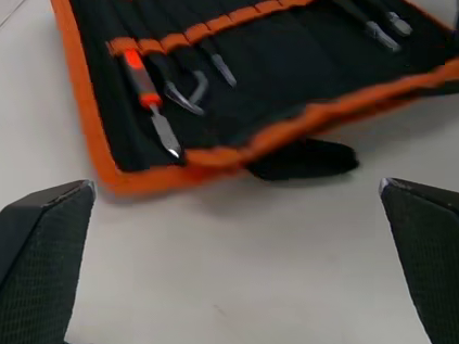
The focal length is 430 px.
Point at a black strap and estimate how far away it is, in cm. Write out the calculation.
Pixel: (306, 157)
Opposite edges: (250, 163), (355, 155)
Size in the image = sqrt((355 - 250)^2 + (163 - 155)^2) = 105 px
True size ≈ 4.5 cm
Depth = focal length * true size / size in the image = 430 * 4.5 / 105 = 18.4 cm
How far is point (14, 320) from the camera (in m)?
0.061
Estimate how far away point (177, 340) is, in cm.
13.9
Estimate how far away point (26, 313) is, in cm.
6.5
